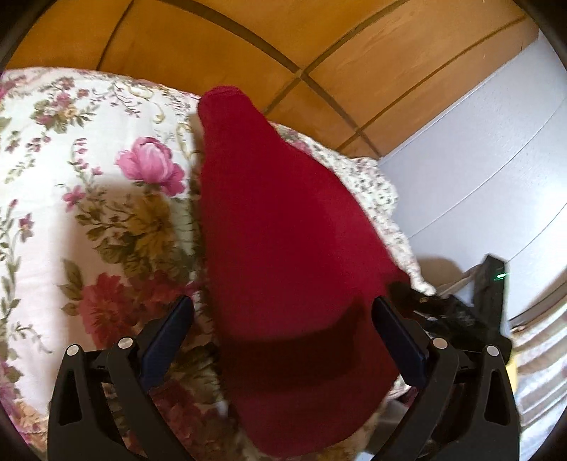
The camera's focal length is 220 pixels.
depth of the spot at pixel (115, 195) 12 centimetres
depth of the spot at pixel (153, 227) 13 centimetres
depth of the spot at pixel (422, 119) 77 centimetres
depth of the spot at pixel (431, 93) 59 centimetres
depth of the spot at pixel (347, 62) 38 centimetres
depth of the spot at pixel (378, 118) 66 centimetres
